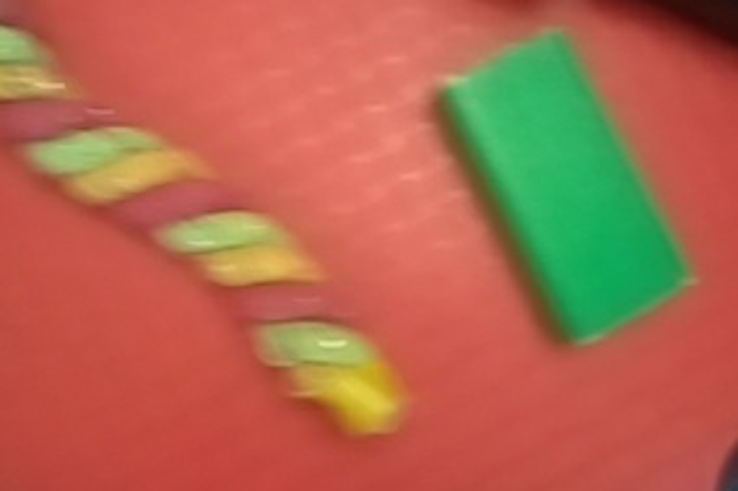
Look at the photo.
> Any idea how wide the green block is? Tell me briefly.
The real width of the green block is roughly 3.1 cm.
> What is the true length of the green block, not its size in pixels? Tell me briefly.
Judging from the image, the green block is about 6.0 cm long.
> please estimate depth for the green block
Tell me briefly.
The green block sits 17.1 cm from the camera.
